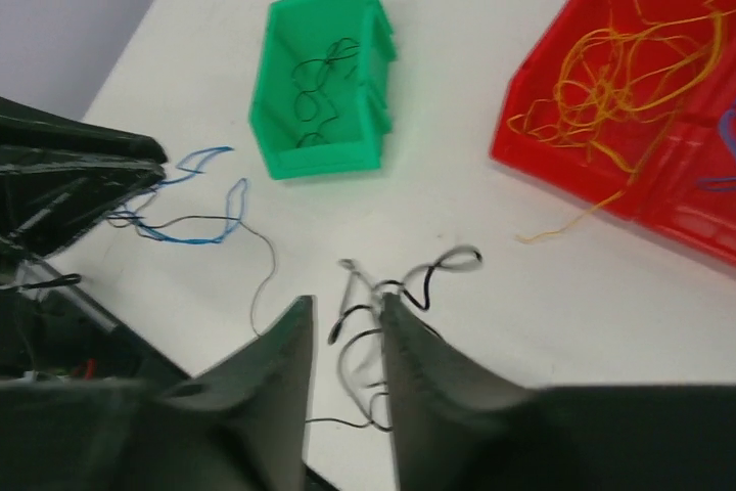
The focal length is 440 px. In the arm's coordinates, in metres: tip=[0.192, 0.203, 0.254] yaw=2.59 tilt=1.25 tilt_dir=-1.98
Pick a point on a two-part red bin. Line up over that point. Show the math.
Two-part red bin: pixel (698, 217)
Where the gripper would land: (465, 362)
Offset right in the picture ~ 0.166 m
Offset up in the picture ~ 0.082 m
Picture right, in the arm's axes = (cos(yaw), sin(yaw)) = (cos(2.59), sin(2.59)) = (-0.852, 0.524)
Picture up, in the arm's axes = (-sin(yaw), cos(yaw)) = (-0.524, -0.852)
Move = offset right * picture right + offset up * picture up = 0.166 * (-0.852, 0.524) + 0.082 * (-0.524, -0.852) = (-0.184, 0.017) m
Target = tip + move = (0.192, 0.203) + (-0.184, 0.017) = (0.008, 0.220) m
Length of the move = sqrt((-0.184)**2 + 0.017**2) = 0.185 m
Lined up before the move (within 0.02 m)? 0.185 >= 0.02, so no
